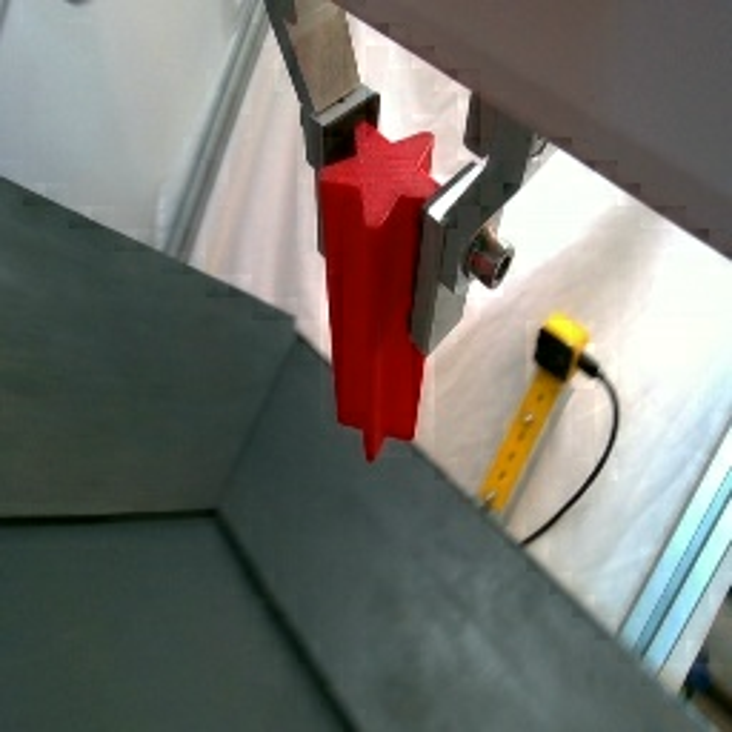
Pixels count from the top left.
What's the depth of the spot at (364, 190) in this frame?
roughly 0.117 meters

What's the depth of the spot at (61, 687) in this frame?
roughly 0.271 meters

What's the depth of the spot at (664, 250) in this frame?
roughly 0.491 meters

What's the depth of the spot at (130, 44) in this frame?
roughly 0.830 meters

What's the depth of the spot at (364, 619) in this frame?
roughly 0.409 meters

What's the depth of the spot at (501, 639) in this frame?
roughly 0.392 meters

